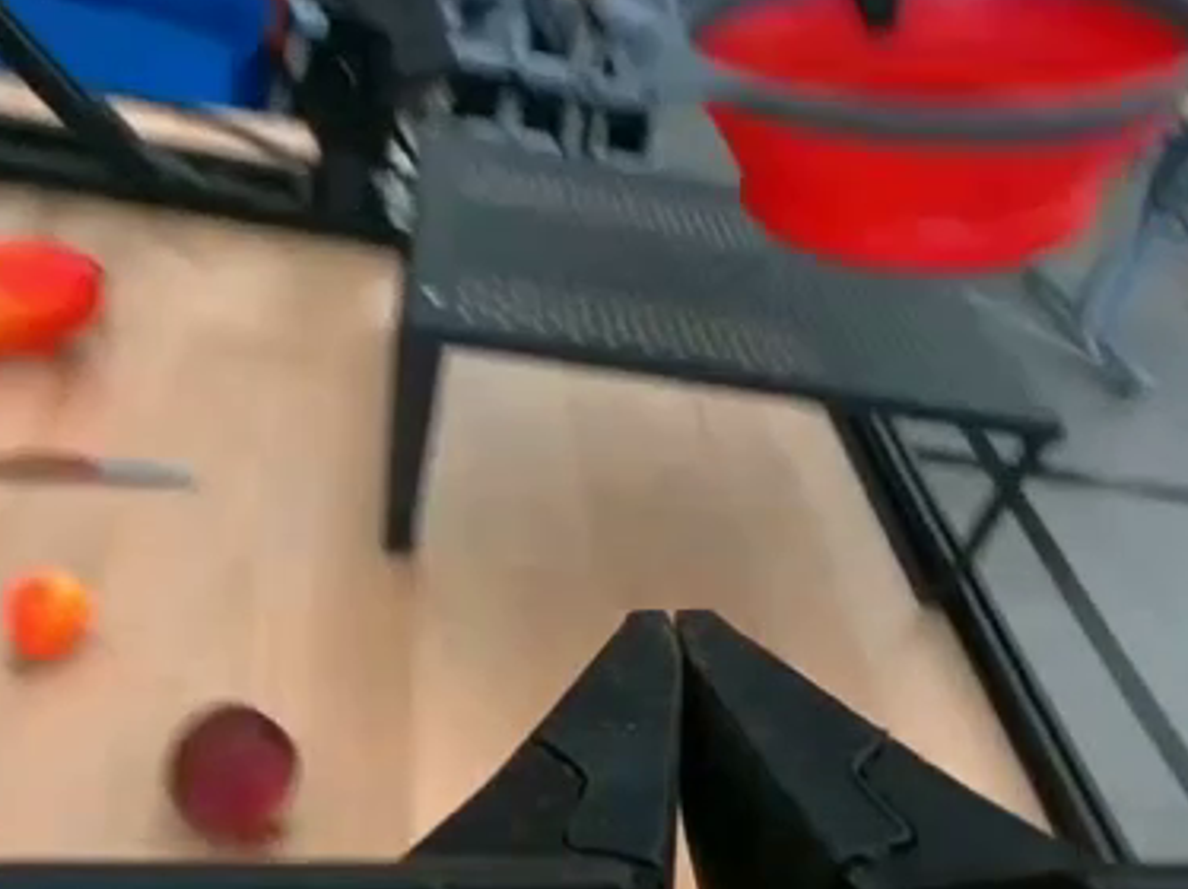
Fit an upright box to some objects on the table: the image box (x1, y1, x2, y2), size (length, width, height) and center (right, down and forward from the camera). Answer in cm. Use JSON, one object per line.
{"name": "small orange-red fruit", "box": [6, 572, 92, 664], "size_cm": [2.9, 2.7, 2.3], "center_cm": [-22.1, 7.2, 40.7]}

